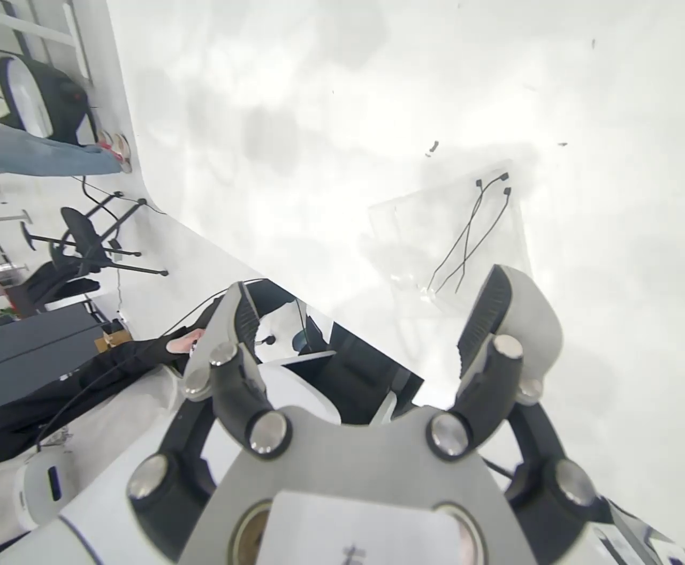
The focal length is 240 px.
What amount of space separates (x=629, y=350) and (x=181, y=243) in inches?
96.69

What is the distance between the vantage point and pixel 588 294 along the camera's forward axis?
0.526ft

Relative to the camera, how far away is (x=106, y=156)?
1832mm

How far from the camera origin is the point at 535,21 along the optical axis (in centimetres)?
13.3

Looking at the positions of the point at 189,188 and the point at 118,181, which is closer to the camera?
the point at 189,188

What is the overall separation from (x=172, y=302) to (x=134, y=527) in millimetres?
2828

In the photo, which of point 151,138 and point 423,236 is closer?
point 423,236

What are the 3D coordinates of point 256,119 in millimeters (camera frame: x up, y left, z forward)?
(154, 114, 252)

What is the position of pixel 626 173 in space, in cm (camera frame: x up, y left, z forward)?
(5.1, -14.9, 13.5)

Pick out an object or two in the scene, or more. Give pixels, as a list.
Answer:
- zip ties [465,252]
- clear sheet [405,226]

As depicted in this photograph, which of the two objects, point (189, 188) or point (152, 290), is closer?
point (189, 188)

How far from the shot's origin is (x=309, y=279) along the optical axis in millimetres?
291

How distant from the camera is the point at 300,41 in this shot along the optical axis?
0.203m

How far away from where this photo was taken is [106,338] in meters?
3.204

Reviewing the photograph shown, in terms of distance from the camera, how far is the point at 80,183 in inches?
93.97

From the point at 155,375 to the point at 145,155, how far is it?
68.4 centimetres

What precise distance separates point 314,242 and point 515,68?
213 millimetres

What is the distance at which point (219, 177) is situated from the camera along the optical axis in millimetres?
314
